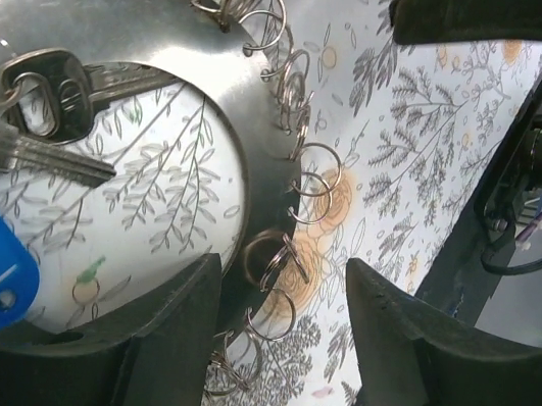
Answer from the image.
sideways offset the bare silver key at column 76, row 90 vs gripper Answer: In the left-right direction, the bare silver key at column 76, row 90 is displaced from the claw by 5.6 centimeters left.
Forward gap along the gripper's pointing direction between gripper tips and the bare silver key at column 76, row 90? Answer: The approach depth from the fingertips to the bare silver key at column 76, row 90 is about 1.4 centimeters.
